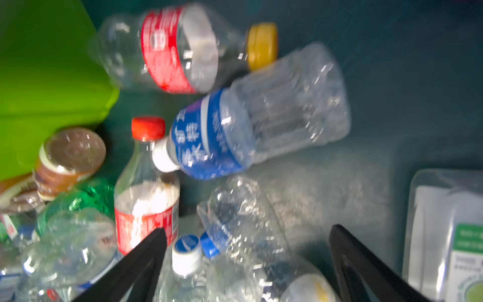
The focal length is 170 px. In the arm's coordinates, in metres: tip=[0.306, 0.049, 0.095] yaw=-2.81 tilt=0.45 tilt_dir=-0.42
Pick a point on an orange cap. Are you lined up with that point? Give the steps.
Orange cap: at (148, 127)
Going straight down, the gripper lands at: (268, 178)
Gap right in the picture ~ -0.109 m
Gap up in the picture ~ 0.049 m
Picture right, in the arm's axes = (cos(yaw), sin(yaw)) = (cos(-2.81), sin(-2.81)) = (-0.946, -0.326)
Picture up, in the arm's axes = (-sin(yaw), cos(yaw)) = (0.326, -0.946)
Move = gap right * picture right + gap up * picture up = -0.109 * (-0.946, -0.326) + 0.049 * (0.326, -0.946) = (0.119, -0.011) m
Target = tip + move = (0.306, 0.049) + (0.119, -0.011) = (0.425, 0.038) m
Distance to move = sqrt(0.119**2 + (-0.011)**2) = 0.120 m
Lined up (within 0.02 m)? 0.120 >= 0.02, so no
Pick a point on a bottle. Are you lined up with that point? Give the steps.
Bottle: at (282, 110)
Going straight down, the gripper lands at: (268, 178)
Gap right in the picture ~ 0.018 m
Gap up in the picture ~ 0.065 m
Picture right, in the arm's axes = (cos(yaw), sin(yaw)) = (cos(-2.81), sin(-2.81)) = (-0.946, -0.326)
Picture up, in the arm's axes = (-sin(yaw), cos(yaw)) = (0.326, -0.946)
Move = gap right * picture right + gap up * picture up = 0.018 * (-0.946, -0.326) + 0.065 * (0.326, -0.946) = (0.004, -0.067) m
Target = tip + move = (0.306, 0.049) + (0.004, -0.067) = (0.310, -0.018) m
Distance to move = sqrt(0.004**2 + (-0.067)**2) = 0.067 m
Lined up (within 0.02 m)? 0.067 >= 0.02, so no
